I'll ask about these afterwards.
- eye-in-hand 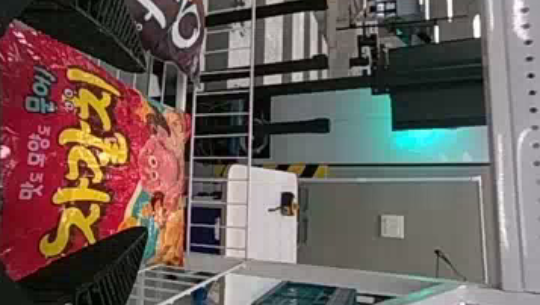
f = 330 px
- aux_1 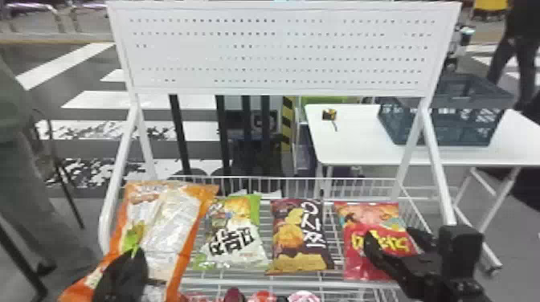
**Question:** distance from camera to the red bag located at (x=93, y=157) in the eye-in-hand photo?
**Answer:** approx. 22.1 cm

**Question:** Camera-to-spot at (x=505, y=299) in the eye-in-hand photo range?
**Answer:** approx. 28.2 cm

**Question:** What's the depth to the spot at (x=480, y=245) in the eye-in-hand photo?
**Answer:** approx. 155.3 cm

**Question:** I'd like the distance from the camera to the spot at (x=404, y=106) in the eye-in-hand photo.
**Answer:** approx. 124.9 cm

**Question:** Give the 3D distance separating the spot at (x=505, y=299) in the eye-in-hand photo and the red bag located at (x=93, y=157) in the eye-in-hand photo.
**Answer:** approx. 35.3 cm

